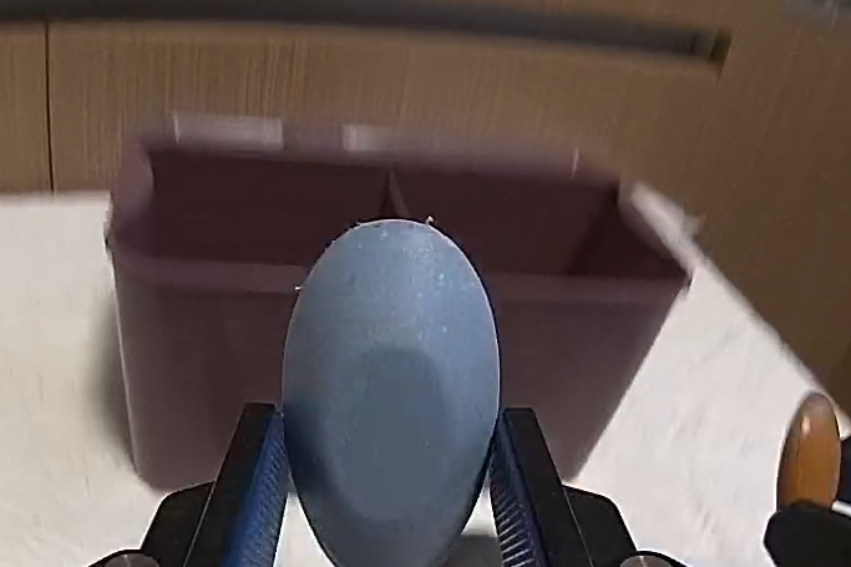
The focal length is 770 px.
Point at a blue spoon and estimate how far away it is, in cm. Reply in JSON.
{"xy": [391, 345], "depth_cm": 10.8}
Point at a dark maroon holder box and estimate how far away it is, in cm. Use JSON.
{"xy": [226, 216], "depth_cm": 26.3}
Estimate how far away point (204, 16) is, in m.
0.379
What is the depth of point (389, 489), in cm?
11.0
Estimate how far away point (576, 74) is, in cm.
46.0
